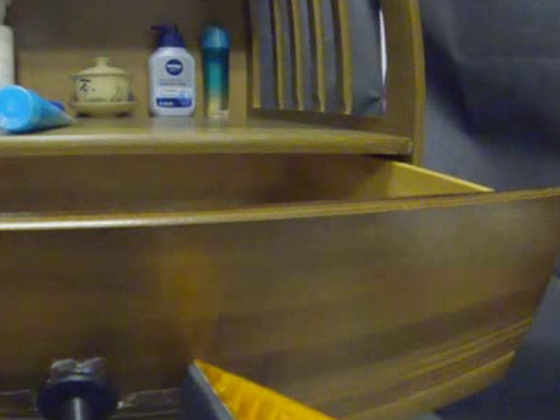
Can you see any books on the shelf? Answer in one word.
No

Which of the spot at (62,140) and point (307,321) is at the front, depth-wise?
point (307,321)

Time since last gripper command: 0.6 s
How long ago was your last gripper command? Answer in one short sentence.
My last gripper command was 0.6 s ago.

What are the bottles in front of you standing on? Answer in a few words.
A brown wooden shelf

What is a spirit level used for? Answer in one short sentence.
A spirit level is used to check whether a surface is perfectly horizontal or vertical.

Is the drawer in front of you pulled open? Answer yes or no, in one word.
Yes

